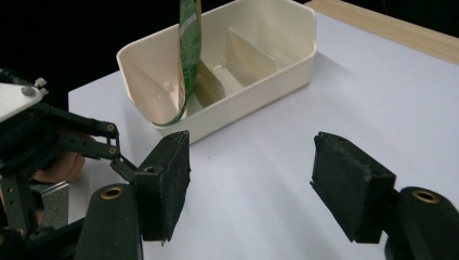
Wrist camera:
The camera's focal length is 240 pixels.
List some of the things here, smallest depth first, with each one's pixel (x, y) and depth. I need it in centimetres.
- green snack bag: [189, 25]; 24.3 cm
- white plastic bin: [260, 52]; 29.8 cm

